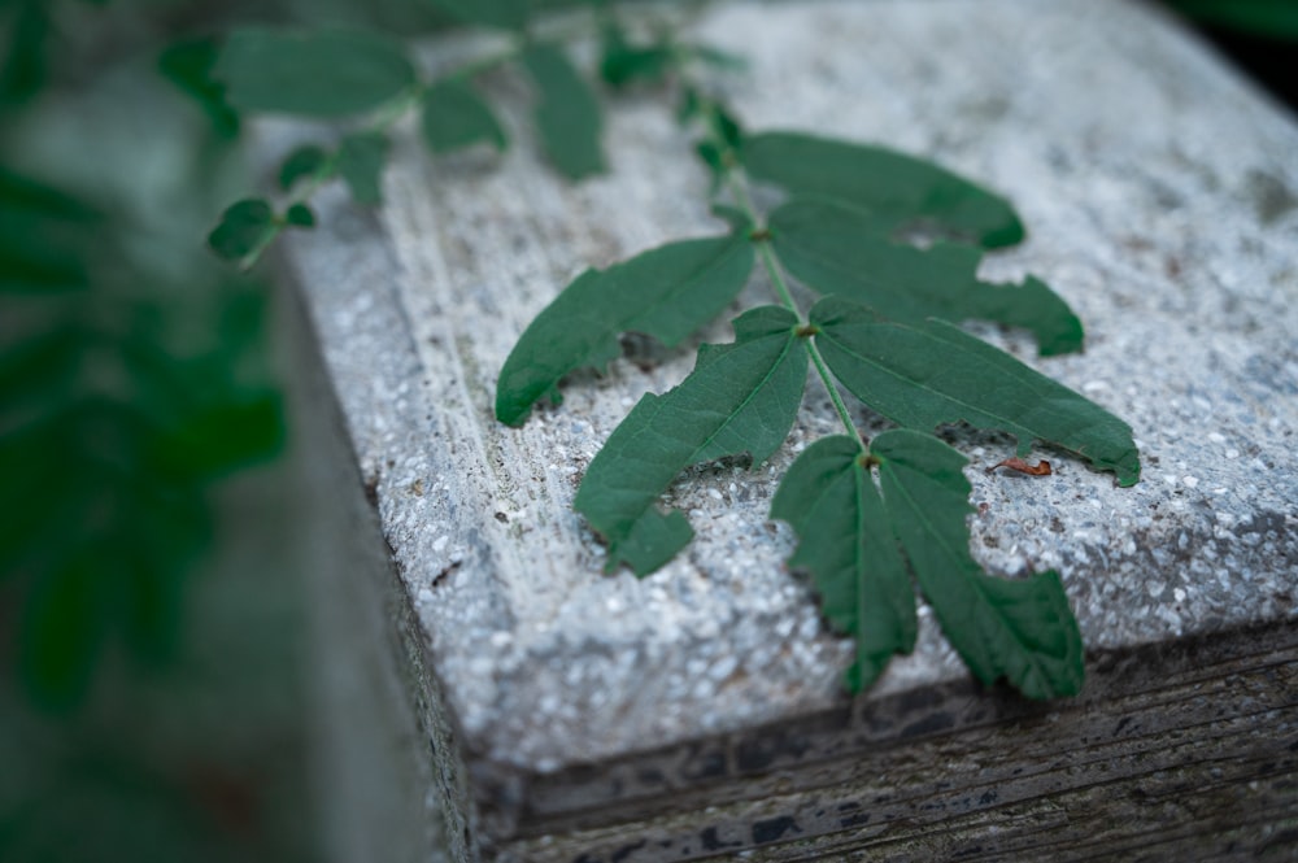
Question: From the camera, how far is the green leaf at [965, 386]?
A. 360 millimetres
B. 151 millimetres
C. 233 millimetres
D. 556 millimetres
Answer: C

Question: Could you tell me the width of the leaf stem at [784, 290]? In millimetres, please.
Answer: 2 millimetres

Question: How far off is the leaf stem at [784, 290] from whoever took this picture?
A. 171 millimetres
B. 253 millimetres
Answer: B

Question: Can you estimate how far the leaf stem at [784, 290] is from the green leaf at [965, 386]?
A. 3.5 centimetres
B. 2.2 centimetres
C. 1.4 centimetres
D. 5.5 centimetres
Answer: A

